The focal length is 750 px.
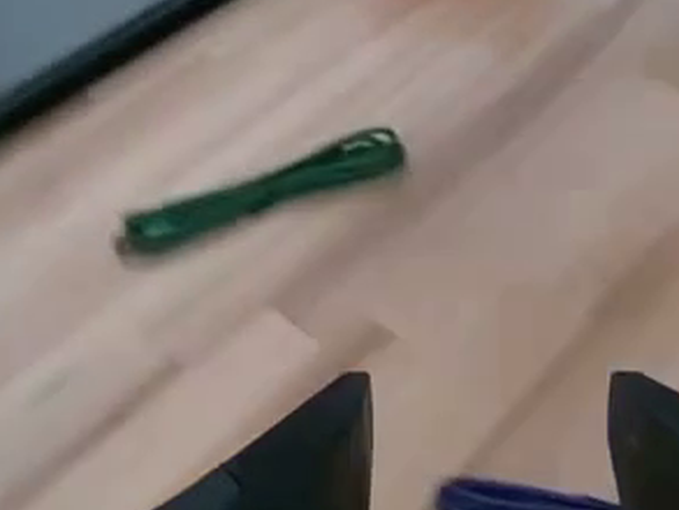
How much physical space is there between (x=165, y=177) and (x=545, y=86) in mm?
242

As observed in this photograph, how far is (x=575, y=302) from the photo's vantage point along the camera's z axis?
353 mm

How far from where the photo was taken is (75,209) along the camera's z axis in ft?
1.541

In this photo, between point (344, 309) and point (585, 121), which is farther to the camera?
point (585, 121)

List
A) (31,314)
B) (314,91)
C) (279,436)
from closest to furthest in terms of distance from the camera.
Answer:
1. (279,436)
2. (31,314)
3. (314,91)

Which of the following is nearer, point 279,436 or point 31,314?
point 279,436

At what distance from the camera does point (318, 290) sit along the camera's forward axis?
15.38 inches

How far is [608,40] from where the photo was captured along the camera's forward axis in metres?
0.486

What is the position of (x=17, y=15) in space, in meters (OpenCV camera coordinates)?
(-0.993, -0.746, 2.486)

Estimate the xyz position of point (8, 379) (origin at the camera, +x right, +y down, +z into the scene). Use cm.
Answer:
(-16.3, 6.2, 39.2)

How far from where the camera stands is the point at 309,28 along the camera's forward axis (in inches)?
21.91

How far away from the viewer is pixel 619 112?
0.437 m

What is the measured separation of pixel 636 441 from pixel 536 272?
288mm

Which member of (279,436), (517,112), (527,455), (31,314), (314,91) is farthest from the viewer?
(314,91)

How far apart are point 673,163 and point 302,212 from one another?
0.210 meters

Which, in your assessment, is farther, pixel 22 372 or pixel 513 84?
pixel 513 84

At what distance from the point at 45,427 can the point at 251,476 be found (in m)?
0.325

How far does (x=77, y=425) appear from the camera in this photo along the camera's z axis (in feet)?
1.194

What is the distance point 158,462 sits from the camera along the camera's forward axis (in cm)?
34.2

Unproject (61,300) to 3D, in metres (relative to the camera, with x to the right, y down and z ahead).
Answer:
(-0.147, 0.025, 0.421)

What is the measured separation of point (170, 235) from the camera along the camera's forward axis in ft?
1.410

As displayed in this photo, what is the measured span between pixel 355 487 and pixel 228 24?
0.534m

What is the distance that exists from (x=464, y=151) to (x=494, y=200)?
0.147 ft
